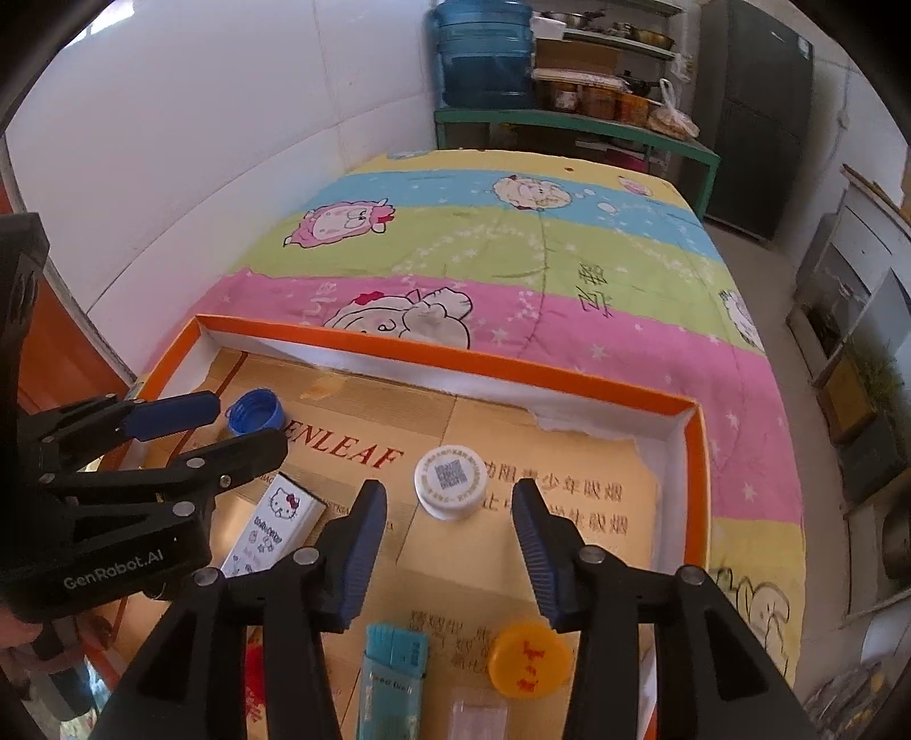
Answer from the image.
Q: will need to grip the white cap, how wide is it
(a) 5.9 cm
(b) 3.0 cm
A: b
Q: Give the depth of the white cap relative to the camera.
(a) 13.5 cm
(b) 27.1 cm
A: a
